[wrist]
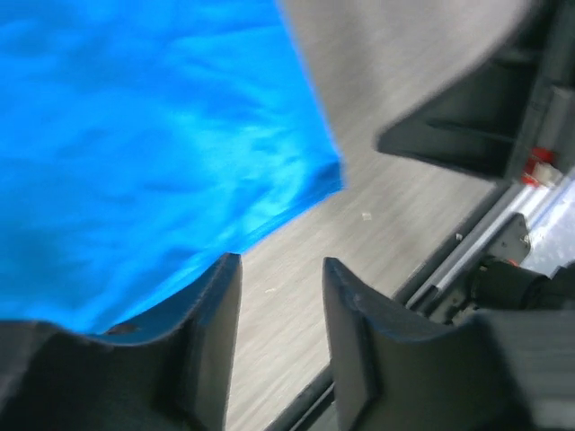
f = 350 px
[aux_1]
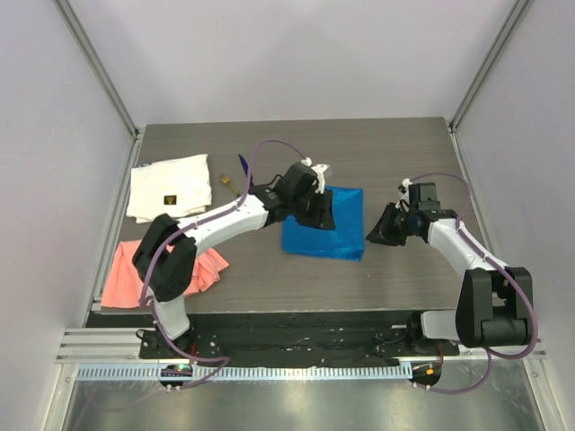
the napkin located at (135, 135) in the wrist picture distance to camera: 21 cm
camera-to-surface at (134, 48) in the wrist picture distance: 20 cm
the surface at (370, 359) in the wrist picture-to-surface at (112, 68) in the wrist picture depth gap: 14 cm
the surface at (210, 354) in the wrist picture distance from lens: 9 cm
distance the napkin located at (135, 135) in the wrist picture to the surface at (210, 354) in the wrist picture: 17 cm
